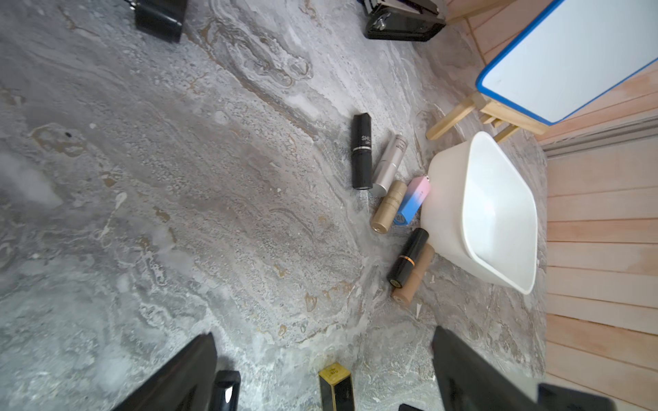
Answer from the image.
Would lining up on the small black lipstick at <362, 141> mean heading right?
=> Yes.
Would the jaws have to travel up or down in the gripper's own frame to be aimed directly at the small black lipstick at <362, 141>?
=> Up.
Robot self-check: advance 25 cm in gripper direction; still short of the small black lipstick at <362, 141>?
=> No.
